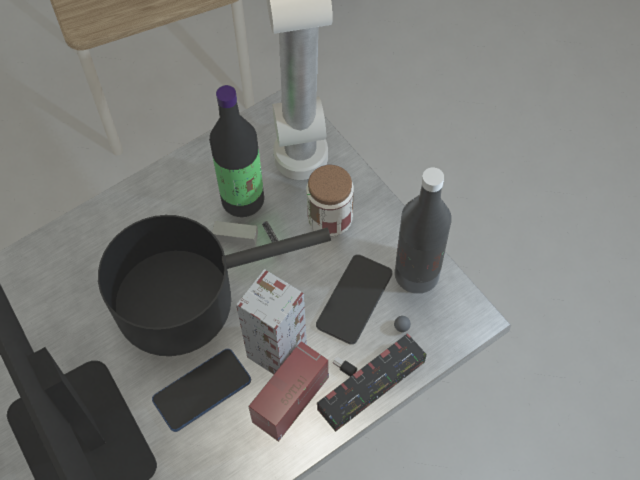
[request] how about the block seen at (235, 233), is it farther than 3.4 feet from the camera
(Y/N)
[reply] Y.
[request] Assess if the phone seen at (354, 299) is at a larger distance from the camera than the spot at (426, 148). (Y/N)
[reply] N.
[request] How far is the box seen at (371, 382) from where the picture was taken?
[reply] 4.9 feet.
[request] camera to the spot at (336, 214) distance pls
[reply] 5.2 feet.
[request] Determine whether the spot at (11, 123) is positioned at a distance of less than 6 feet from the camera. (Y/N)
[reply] N.
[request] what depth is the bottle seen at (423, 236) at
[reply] 4.7 feet.
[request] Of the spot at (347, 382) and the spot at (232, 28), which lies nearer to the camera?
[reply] The spot at (347, 382).
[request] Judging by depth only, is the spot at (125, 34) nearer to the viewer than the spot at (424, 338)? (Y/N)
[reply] N.
